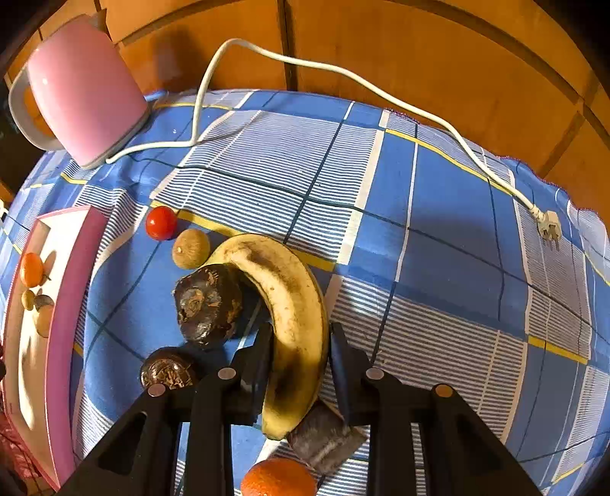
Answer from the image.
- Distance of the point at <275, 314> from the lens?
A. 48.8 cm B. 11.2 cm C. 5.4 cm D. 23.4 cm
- B. 11.2 cm
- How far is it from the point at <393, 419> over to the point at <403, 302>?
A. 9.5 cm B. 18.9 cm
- A. 9.5 cm
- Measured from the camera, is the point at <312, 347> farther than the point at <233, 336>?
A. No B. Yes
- A. No
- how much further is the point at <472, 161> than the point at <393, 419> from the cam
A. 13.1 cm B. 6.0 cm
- A. 13.1 cm
